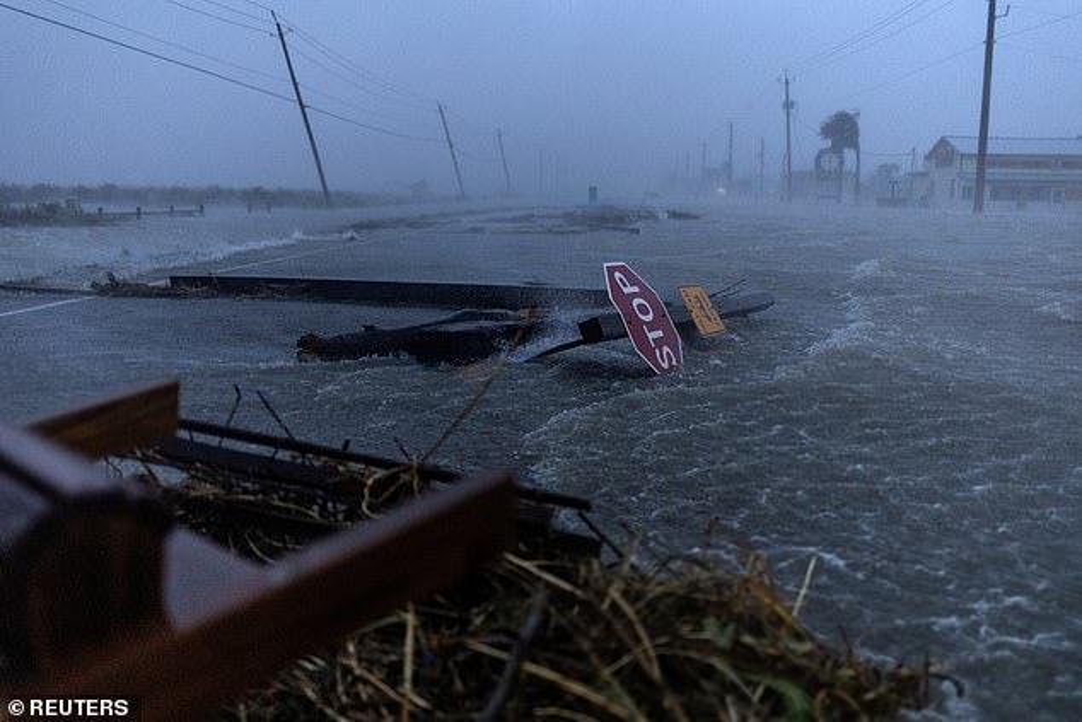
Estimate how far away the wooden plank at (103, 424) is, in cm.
202.3
